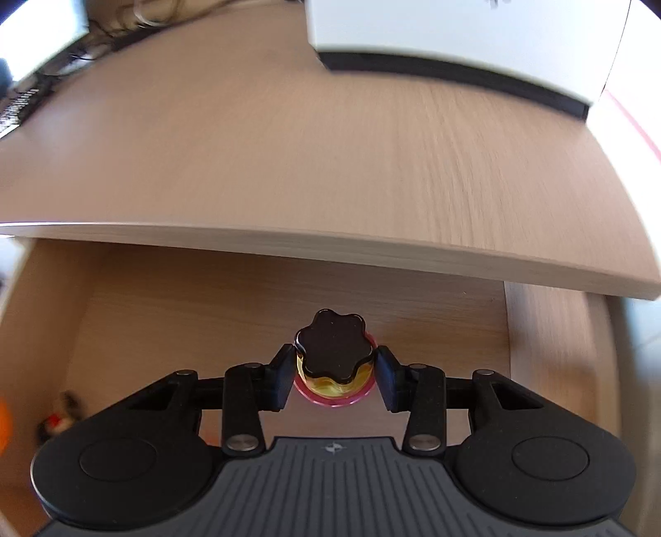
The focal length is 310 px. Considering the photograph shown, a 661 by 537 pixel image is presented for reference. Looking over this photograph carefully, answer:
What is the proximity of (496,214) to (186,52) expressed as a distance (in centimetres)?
39.4

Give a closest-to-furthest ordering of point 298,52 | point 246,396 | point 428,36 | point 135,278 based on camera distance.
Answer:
point 246,396
point 428,36
point 298,52
point 135,278

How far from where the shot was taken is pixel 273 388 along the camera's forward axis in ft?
0.311

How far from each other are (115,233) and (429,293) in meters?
0.223

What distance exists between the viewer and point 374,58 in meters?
0.159

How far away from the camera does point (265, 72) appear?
19.6cm

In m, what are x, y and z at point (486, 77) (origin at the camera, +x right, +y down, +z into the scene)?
(0.100, -0.142, 0.155)

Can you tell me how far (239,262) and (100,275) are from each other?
0.490 ft

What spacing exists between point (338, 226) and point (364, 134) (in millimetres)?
63

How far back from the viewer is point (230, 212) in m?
0.129

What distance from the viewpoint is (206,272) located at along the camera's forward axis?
0.255 metres

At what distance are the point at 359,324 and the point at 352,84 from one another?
0.517 feet

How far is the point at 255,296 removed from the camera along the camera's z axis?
0.795 ft

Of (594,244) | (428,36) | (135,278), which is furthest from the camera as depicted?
(135,278)

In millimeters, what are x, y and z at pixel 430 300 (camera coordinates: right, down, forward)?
(72, 10, 236)

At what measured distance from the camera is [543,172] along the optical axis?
0.134m

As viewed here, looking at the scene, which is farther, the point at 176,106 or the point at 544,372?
the point at 176,106

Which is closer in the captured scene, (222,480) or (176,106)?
(222,480)

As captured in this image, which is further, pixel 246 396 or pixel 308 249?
pixel 308 249

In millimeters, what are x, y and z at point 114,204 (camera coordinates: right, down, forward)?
(-129, -48, 141)

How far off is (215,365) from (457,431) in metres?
0.183

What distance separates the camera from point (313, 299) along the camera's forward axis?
0.239 metres

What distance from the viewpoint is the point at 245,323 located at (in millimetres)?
232
